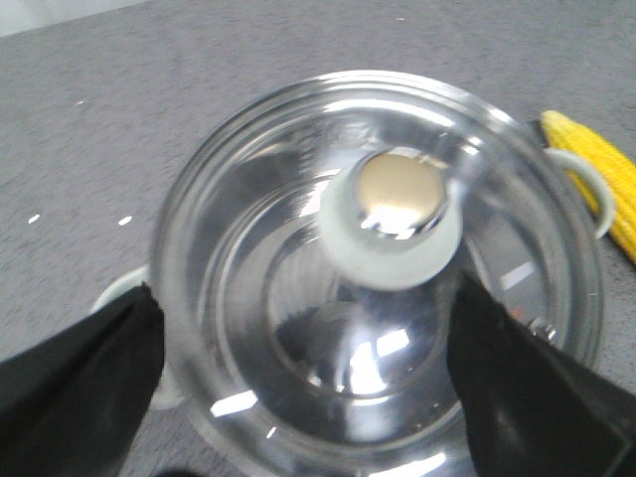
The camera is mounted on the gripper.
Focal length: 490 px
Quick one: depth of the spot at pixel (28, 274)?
15.3 in
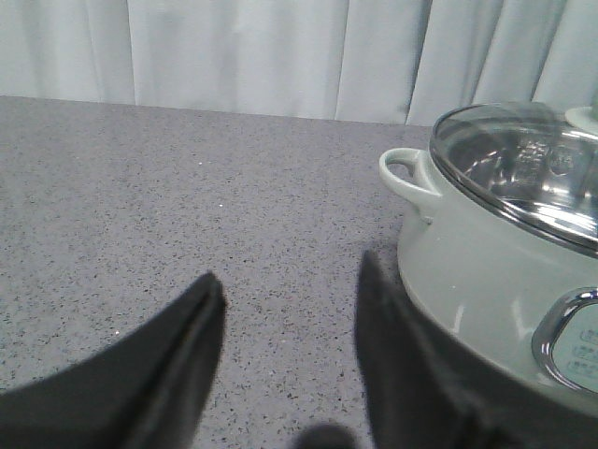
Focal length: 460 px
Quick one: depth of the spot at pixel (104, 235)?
17.6 in
